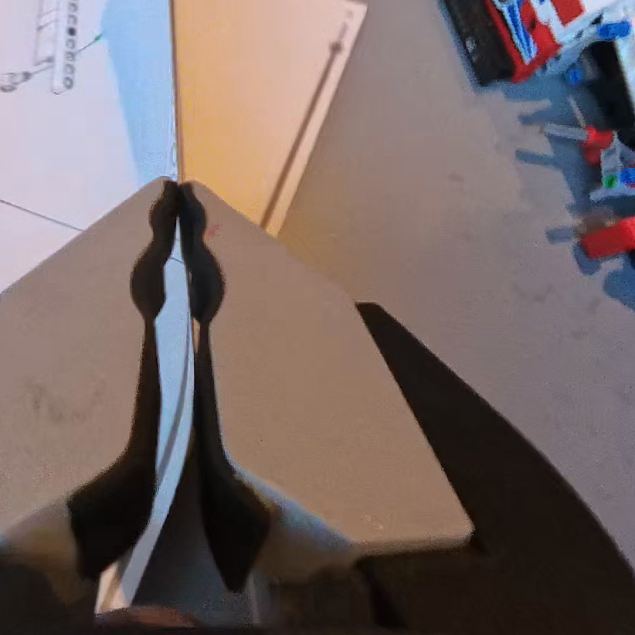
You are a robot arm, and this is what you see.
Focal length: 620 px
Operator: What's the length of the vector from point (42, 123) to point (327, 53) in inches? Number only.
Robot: 4.4
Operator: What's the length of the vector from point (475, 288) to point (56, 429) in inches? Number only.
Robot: 7.1
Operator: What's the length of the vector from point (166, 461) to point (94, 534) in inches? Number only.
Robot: 4.0
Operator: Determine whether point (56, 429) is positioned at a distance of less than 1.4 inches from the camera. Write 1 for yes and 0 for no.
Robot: 0
